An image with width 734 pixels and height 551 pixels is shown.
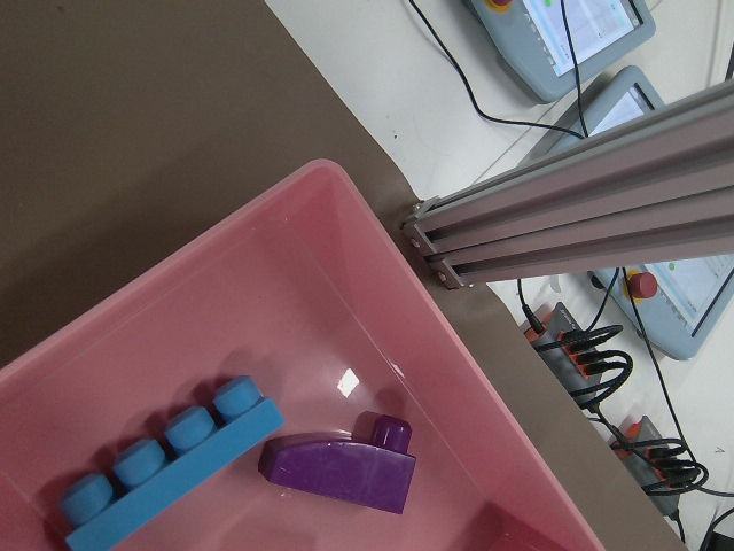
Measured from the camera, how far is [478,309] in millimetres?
428

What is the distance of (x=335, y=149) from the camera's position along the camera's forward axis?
0.393m

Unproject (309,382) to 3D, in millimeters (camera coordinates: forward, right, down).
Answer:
(370, -40, 72)

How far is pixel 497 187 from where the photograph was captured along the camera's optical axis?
304mm

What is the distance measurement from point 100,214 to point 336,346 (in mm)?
175

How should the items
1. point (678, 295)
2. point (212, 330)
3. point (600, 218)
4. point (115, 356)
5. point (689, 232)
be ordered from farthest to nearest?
1. point (678, 295)
2. point (212, 330)
3. point (115, 356)
4. point (600, 218)
5. point (689, 232)

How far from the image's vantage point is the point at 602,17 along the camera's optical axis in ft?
2.041

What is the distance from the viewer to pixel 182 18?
0.359 metres

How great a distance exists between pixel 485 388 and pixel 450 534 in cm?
16.1

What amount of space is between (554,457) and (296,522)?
0.225 m

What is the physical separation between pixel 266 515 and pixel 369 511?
7.4 centimetres

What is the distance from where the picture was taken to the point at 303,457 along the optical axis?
33.2cm

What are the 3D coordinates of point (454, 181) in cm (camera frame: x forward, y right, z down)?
(56.3, 9.2, -10.2)

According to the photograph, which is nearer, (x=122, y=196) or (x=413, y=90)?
(x=122, y=196)

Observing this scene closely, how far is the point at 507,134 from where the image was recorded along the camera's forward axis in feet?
1.948

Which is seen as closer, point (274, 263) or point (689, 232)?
point (689, 232)

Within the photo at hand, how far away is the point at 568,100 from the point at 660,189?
45.8cm

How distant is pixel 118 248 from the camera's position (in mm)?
332

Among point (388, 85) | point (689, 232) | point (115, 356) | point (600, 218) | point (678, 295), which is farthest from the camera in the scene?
point (678, 295)

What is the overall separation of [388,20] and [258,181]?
0.282 m

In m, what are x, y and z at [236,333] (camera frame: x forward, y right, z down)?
(0.354, -0.087, 0.036)

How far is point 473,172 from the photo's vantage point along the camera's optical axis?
0.573 metres
